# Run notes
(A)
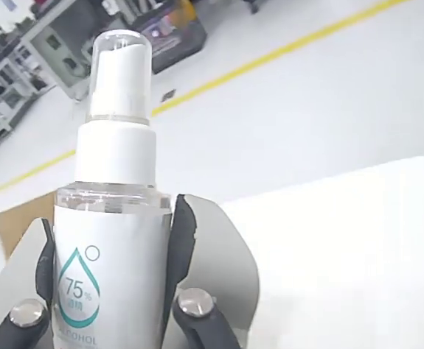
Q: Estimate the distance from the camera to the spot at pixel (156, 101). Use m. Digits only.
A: 2.65
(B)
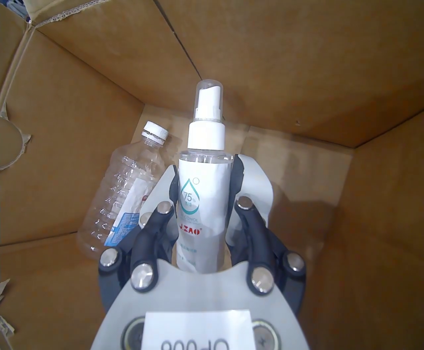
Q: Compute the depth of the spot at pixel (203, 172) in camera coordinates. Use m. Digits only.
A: 0.10
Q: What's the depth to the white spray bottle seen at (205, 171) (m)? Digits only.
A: 0.10
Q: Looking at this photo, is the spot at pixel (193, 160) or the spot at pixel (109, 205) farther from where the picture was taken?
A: spot at pixel (109, 205)
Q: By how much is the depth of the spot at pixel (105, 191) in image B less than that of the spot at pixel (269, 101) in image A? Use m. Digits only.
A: 1.76
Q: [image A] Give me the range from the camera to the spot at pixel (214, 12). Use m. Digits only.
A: 3.27
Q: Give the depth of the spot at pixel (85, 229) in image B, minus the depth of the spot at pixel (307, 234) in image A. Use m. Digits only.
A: -0.32
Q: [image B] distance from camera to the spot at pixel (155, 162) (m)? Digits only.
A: 0.20
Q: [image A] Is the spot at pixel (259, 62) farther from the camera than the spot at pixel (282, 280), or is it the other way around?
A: spot at pixel (259, 62)
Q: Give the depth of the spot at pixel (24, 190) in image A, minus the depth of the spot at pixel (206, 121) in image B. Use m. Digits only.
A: 2.68
